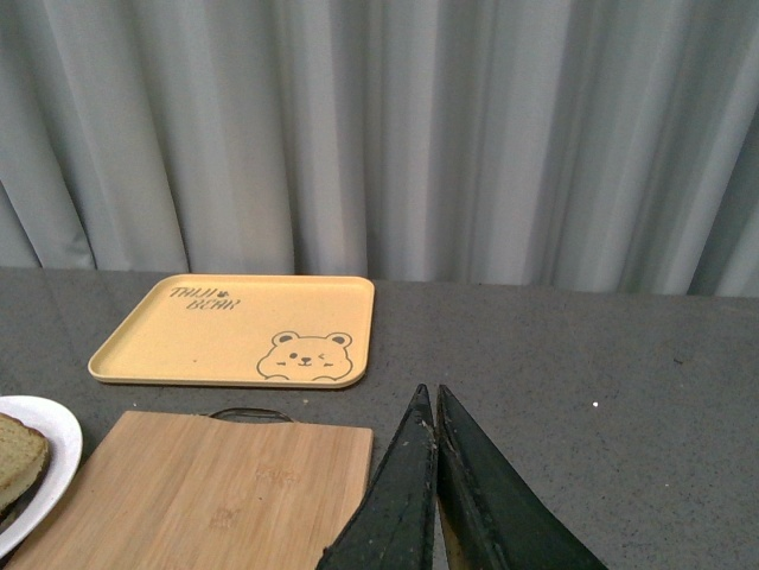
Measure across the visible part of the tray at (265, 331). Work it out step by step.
True span ~ 31.6 cm
Edge pixels: (117, 328), (368, 333)
Span in the image = sqrt((368 - 117)**2 + (333 - 328)**2) = 251 px
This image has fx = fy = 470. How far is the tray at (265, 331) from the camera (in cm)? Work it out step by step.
Depth = focal length * true span / span in the image = 470 * 31.6 / 251 = 59.2 cm
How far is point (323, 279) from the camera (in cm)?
70.1
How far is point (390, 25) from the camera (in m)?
0.570
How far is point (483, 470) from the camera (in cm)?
7.3
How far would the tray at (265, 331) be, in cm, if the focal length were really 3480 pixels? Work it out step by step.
Depth = focal length * true span / span in the image = 3480 * 31.6 / 251 = 438.1 cm
